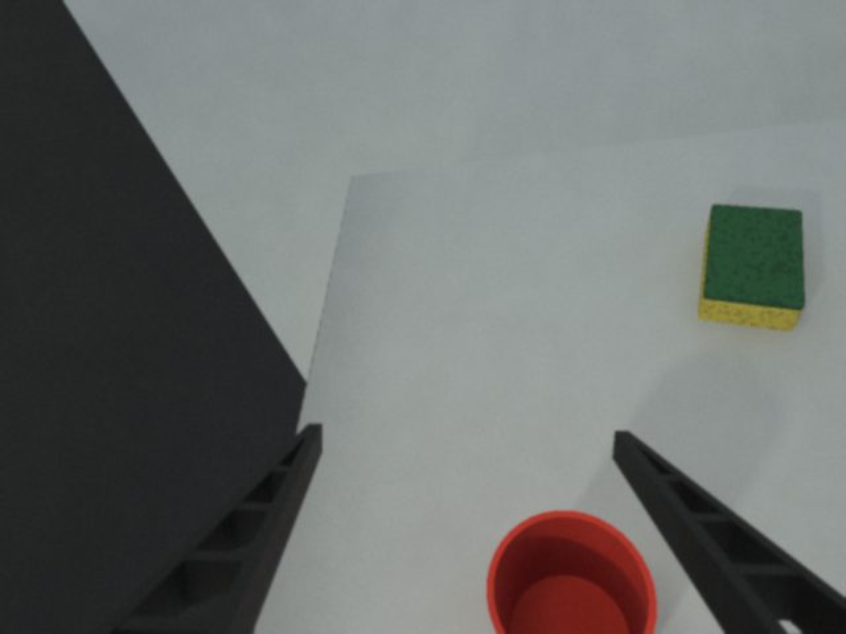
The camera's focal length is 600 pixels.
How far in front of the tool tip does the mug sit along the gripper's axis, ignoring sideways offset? 160 millimetres.
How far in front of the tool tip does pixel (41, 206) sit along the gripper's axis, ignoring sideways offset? 330 millimetres.
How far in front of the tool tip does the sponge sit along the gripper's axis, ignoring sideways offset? 273 millimetres.
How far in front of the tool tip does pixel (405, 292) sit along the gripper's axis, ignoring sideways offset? 350 millimetres.
